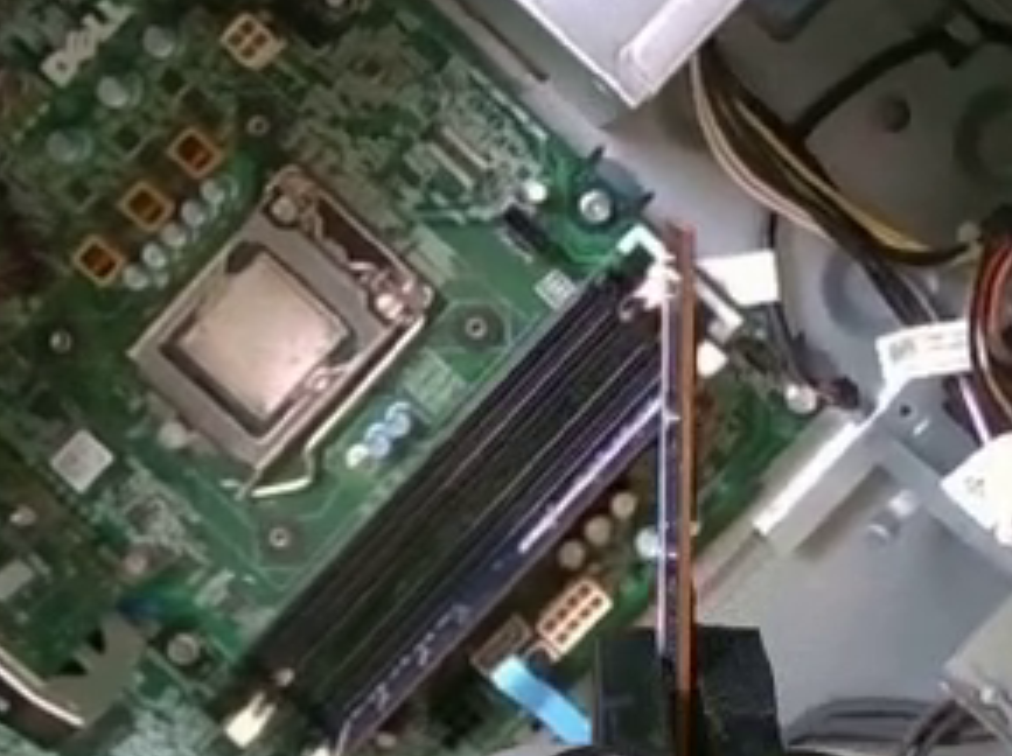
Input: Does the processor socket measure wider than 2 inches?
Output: Yep.
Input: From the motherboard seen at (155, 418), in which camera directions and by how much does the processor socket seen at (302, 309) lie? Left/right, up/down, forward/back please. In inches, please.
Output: right 1.5, up 1.1, back 0.3
